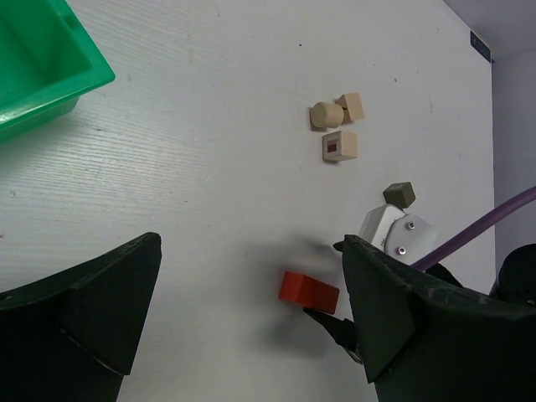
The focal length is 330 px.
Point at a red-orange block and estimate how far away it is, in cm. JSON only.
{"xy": [308, 292], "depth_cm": 34.1}
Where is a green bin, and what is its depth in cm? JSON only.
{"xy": [41, 66], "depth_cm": 23.3}
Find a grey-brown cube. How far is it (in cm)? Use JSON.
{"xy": [399, 194], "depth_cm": 45.5}
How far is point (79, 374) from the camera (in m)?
0.085
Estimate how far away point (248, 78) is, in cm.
34.4
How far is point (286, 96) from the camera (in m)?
0.373
